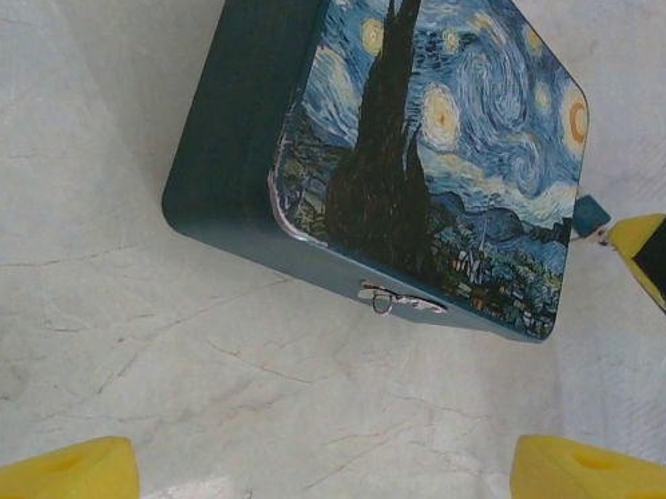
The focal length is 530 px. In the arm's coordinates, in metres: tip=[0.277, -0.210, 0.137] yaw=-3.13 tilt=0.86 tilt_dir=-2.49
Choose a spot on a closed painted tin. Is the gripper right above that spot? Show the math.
Closed painted tin: at (435, 130)
Spot straight below the gripper: (85, 373)
Error right in the image: about 0.091 m
Error up in the image: about 0.084 m
Image right, in the arm's axes = (cos(yaw), sin(yaw)) = (cos(-3.13), sin(-3.13)) = (-1.000, -0.012)
Image up, in the arm's axes = (-sin(yaw), cos(yaw)) = (0.012, -1.000)
Move = error right * image right + error up * image up = 0.091 * (-1.000, -0.012) + 0.084 * (0.012, -1.000) = (-0.090, -0.085) m
Target = tip + move = (0.277, -0.210) + (-0.090, -0.085) = (0.187, -0.295) m
Length of the move = sqrt((-0.090)^2 + (-0.085)^2) = 0.124 m
Lined up (within 0.02 m)? 0.124 >= 0.02, so no
